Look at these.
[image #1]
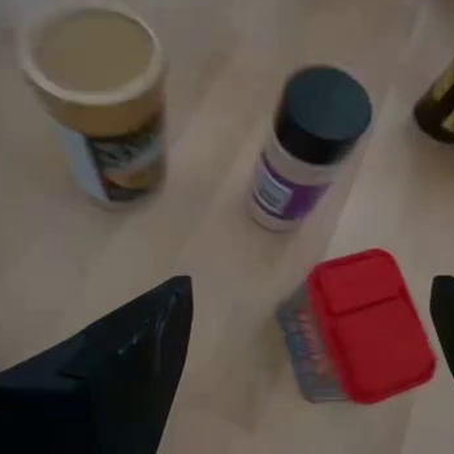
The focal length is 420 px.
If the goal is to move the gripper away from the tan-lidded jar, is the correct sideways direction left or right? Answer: right
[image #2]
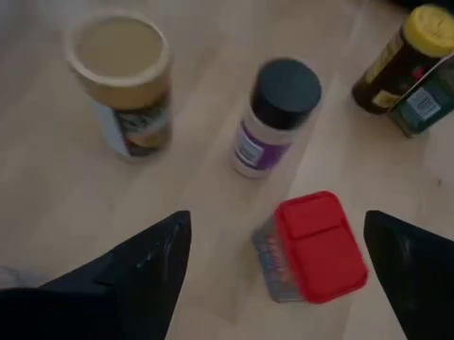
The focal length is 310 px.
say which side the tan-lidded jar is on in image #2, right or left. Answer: left
